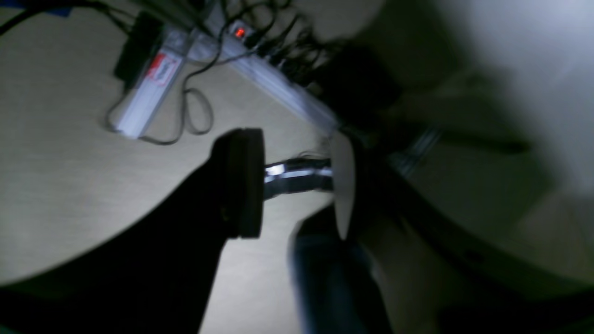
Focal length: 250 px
Taking depth into account, what's the distance between point <590, 84> and point <576, 169>?
1: 0.06 m
2: 0.04 m
1

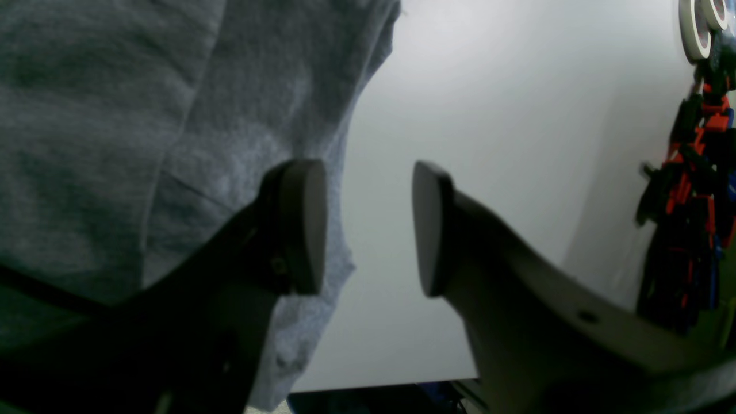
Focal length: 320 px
Taking depth into account, what's the distance between point <614, 15> and the T-shirt near <144, 115>?
1: 0.89 m
2: 0.48 m
2

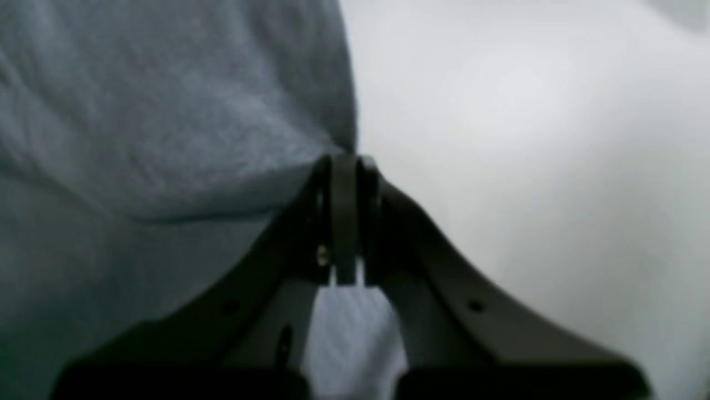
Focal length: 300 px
Taking depth into account, what's the distance between point <449, 189> and point <548, 148>?
1: 0.15 m
2: 0.08 m
2

